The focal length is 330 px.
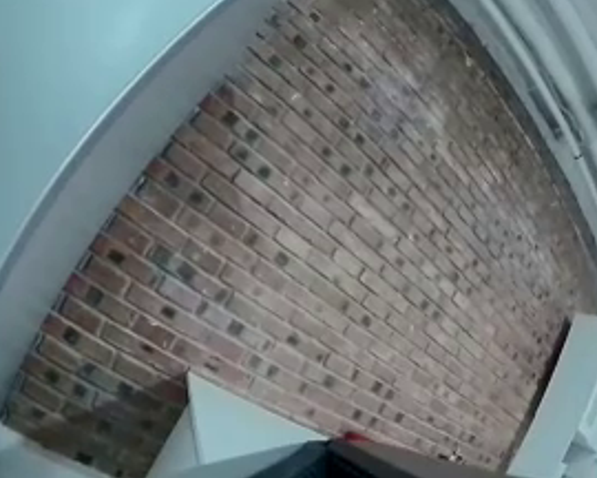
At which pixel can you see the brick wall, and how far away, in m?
[328, 206], 1.025 m

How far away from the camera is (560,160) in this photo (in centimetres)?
159.3

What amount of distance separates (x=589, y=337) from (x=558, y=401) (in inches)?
16.02

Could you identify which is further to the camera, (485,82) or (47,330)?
(485,82)

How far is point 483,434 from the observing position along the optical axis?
4.354ft

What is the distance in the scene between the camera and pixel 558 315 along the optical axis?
5.235 ft

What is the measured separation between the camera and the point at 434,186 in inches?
47.26

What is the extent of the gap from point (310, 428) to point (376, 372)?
301mm

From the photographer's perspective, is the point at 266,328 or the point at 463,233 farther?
the point at 463,233

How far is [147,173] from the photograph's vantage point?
32.56 inches

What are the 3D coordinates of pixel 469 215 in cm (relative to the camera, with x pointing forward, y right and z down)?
(127.5, 70.3, -10.6)

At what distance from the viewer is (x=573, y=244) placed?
1.673m

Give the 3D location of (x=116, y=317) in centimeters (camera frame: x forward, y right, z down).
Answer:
(78.4, -47.0, 19.3)

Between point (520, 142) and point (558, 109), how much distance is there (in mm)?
254

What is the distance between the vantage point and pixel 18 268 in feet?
0.893

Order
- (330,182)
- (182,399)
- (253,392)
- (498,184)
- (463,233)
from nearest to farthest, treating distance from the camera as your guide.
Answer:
(182,399), (253,392), (330,182), (463,233), (498,184)

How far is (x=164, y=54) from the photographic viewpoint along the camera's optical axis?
10.94 inches

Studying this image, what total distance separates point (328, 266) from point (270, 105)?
0.515m
